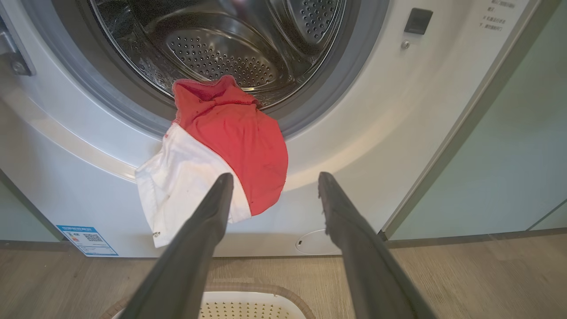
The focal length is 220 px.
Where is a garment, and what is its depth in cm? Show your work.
Pixel: (223, 138)
Opposite edges: (135, 174), (278, 128)
Size in pixels = sqrt((278 - 135)^2 + (174 - 128)^2) = 150 px
True size ≈ 18.1 cm
Depth = focal length * true size / size in pixels = 220 * 18.1 / 150 = 26.5 cm
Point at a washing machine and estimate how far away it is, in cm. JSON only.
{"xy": [366, 71], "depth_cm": 23.9}
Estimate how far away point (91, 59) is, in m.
0.219
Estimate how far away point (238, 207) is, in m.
0.270
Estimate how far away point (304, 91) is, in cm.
26.7
